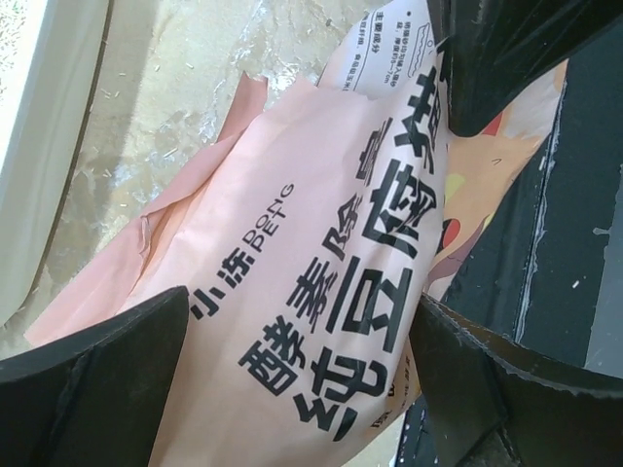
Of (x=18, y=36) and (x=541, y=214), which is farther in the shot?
(x=541, y=214)

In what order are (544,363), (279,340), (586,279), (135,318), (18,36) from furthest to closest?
(586,279) → (18,36) → (279,340) → (135,318) → (544,363)

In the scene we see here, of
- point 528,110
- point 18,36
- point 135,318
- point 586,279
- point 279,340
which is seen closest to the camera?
point 135,318

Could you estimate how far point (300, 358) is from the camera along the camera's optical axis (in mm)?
123

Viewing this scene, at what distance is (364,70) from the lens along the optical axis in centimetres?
18.0

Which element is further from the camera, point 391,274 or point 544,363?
point 391,274

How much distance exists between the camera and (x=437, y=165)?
0.129 metres

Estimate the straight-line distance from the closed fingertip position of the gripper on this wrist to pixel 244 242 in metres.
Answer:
0.030

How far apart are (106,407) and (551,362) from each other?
10.4cm

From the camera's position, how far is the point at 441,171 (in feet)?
0.430

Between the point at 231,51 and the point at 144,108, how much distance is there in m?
0.077

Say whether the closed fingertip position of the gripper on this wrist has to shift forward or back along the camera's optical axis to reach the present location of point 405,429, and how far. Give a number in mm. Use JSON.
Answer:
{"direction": "forward", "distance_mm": 117}

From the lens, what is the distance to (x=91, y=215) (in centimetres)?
27.6

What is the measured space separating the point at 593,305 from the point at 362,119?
22.4 cm

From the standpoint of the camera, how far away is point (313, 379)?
0.389ft

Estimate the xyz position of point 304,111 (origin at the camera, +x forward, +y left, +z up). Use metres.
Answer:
(0.175, 0.006, 0.058)

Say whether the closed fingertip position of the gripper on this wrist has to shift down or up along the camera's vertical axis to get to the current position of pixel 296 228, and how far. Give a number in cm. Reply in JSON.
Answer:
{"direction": "up", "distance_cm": 2.8}

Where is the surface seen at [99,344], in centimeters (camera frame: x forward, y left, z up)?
(8.8, 5.1, -2.5)

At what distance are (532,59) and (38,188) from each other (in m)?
0.270

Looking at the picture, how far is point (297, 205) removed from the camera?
151 millimetres

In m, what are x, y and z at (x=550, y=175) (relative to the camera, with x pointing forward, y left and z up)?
(0.264, -0.163, 0.043)

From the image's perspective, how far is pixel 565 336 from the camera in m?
0.259

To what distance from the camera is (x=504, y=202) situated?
0.267m

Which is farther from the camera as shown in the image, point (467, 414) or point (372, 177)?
point (372, 177)

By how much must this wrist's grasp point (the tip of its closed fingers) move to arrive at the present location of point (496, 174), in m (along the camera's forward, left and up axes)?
(0.031, -0.093, 0.054)

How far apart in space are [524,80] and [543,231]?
0.550ft
